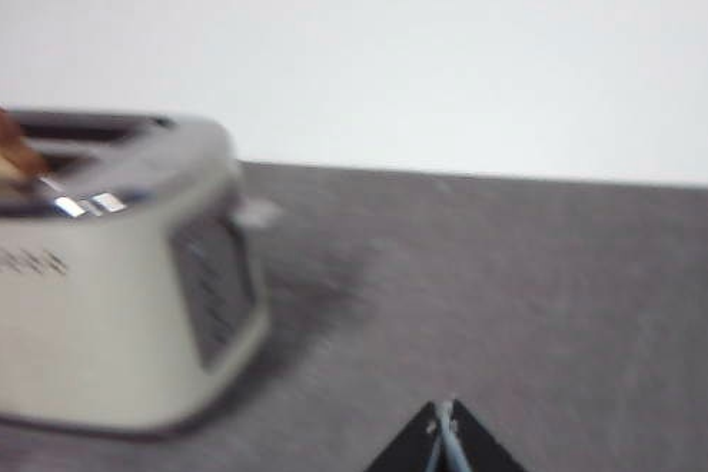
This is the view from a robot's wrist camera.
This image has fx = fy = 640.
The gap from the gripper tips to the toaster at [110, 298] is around 30.2 cm.
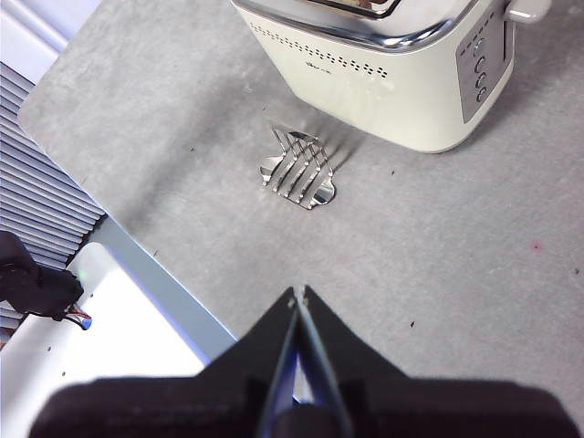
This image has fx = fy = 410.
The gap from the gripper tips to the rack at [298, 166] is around 39.8 cm.
